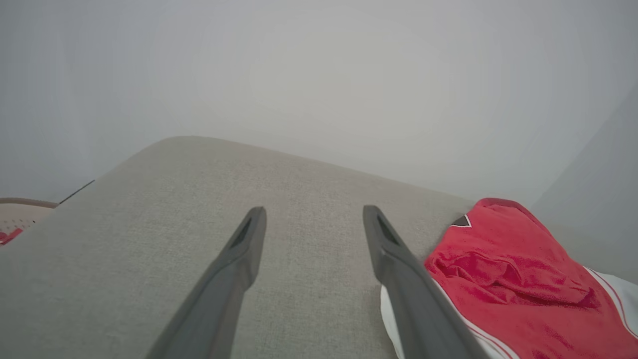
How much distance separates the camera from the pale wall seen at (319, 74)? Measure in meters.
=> 0.548
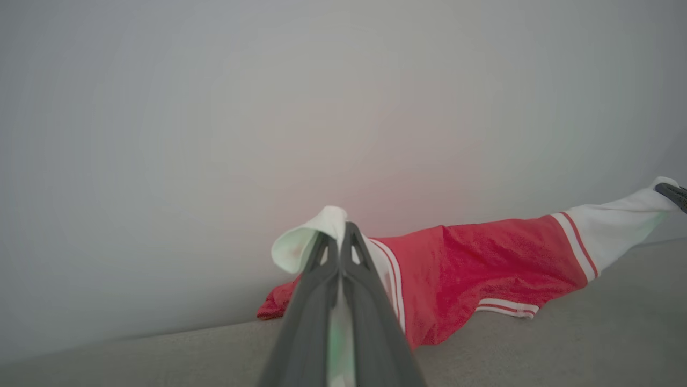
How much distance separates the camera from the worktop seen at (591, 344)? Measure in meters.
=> 0.223
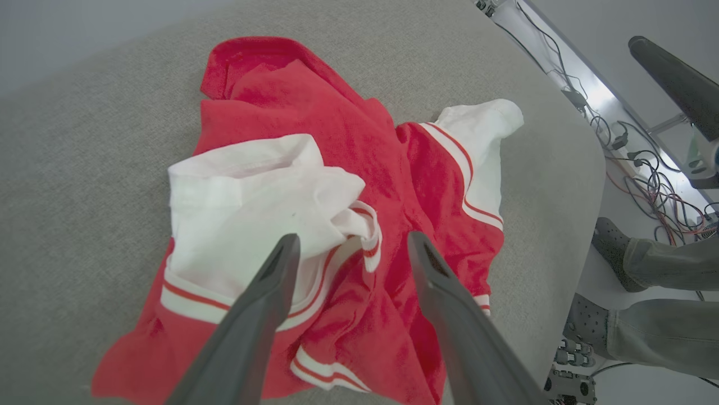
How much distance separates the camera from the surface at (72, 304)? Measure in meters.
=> 0.142
